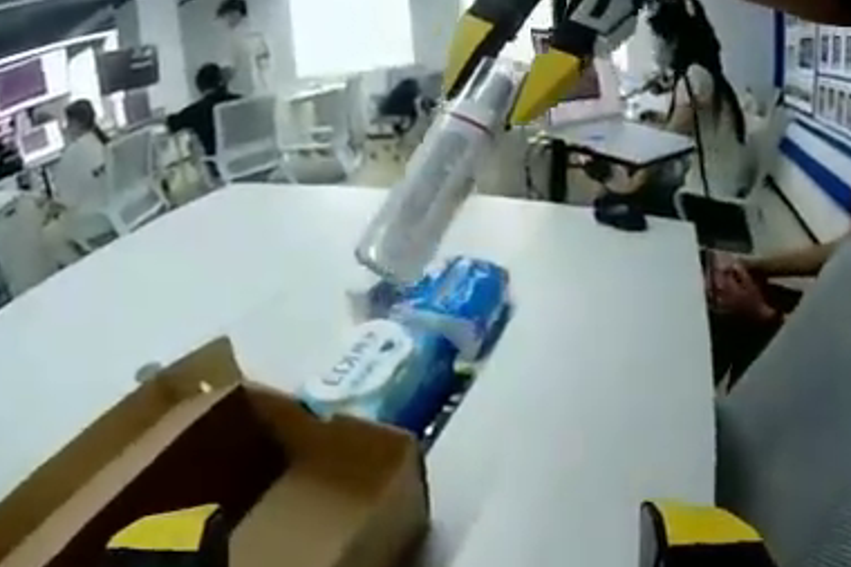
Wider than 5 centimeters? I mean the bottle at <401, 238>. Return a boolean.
False
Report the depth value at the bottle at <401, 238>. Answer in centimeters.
20.4 centimeters
